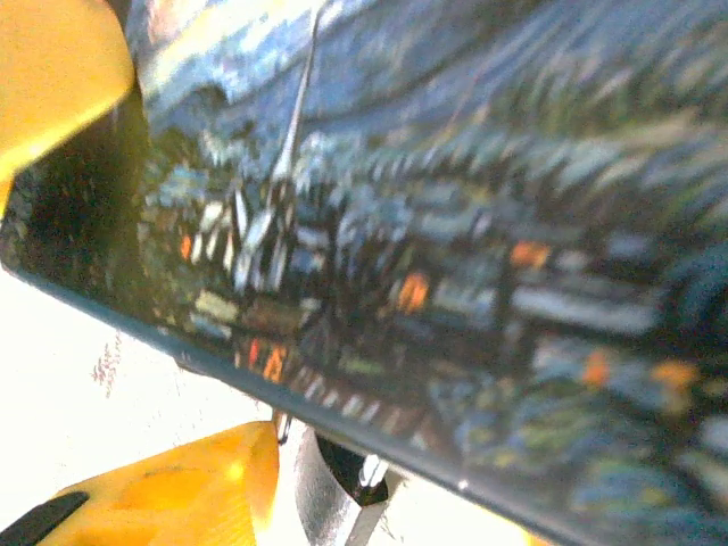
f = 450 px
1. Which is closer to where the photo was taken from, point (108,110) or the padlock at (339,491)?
point (108,110)
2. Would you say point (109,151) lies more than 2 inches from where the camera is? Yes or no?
Yes
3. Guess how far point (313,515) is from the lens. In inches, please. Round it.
4
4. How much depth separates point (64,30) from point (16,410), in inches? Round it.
8
